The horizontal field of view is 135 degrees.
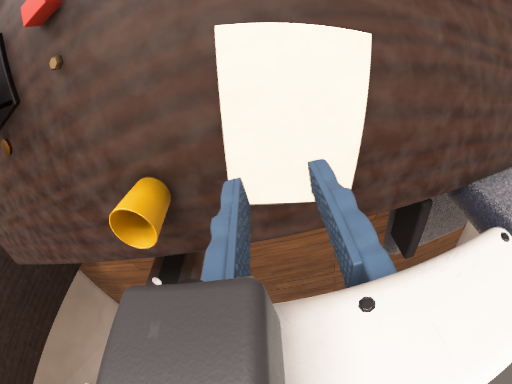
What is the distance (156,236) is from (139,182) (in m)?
0.086

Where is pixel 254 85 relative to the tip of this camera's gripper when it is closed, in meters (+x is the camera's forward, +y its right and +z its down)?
(0.086, 0.004, -0.118)

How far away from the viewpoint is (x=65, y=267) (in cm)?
126.5

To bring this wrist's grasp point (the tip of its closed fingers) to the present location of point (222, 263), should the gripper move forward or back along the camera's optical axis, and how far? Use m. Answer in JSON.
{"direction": "back", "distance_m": 0.058}

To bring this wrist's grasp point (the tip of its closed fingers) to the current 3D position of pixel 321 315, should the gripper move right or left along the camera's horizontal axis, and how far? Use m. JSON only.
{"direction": "right", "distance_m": 0.021}

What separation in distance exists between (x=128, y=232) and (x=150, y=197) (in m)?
0.067

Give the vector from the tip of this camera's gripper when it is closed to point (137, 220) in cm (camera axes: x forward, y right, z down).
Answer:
(15.2, -17.0, 4.3)

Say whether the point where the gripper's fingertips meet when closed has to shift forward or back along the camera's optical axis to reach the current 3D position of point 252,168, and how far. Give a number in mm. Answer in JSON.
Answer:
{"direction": "forward", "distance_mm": 147}

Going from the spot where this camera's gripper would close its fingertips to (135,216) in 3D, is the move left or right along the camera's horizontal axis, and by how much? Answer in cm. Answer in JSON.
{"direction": "left", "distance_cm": 17.4}

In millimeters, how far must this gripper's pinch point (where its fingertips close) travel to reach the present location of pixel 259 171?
152

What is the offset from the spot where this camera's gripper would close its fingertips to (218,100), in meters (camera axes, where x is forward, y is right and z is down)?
(0.098, -0.038, -0.105)

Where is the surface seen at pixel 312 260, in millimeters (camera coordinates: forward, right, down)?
(1615, 444, 538)

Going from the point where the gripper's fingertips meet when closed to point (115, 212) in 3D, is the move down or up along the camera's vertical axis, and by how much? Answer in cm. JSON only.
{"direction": "down", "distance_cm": 2.7}

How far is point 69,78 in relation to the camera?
0.636 feet

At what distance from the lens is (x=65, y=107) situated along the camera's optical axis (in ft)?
0.710

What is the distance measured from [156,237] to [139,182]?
8.6cm

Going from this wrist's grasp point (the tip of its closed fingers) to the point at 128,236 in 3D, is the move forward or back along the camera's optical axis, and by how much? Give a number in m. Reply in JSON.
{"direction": "forward", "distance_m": 0.126}

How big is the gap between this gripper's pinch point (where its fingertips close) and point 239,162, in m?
0.147

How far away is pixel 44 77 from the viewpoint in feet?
0.598

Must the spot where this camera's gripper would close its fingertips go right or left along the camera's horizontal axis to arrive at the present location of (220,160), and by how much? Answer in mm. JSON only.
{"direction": "left", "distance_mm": 40}
